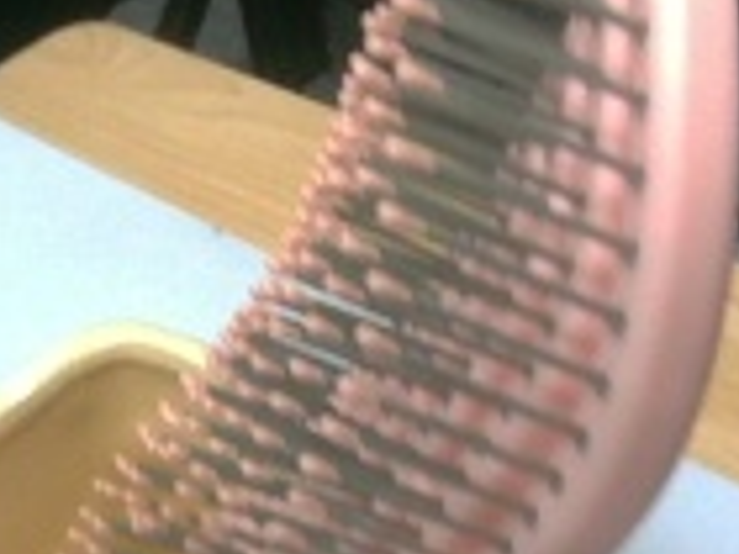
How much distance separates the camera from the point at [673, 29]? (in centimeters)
8.1cm
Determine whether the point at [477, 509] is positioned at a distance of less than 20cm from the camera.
yes
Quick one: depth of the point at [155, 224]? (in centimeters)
39.9cm
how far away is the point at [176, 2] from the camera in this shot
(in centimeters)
142.9cm
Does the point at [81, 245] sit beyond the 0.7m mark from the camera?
no
